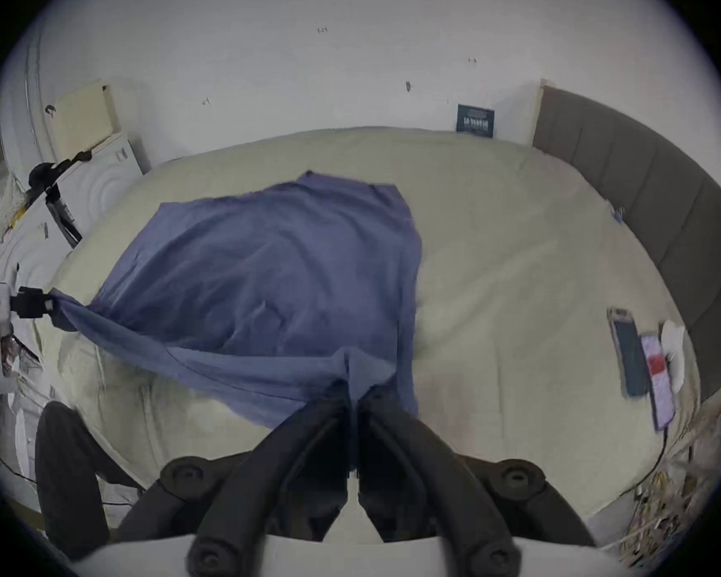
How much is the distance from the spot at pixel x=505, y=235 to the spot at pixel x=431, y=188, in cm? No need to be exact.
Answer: 17
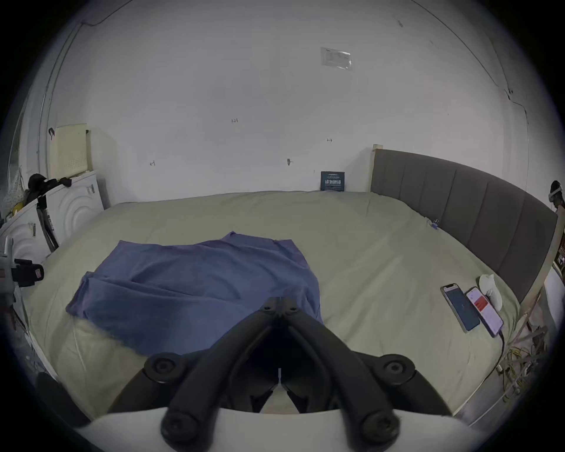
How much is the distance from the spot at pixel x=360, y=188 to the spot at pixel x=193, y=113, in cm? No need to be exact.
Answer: 127
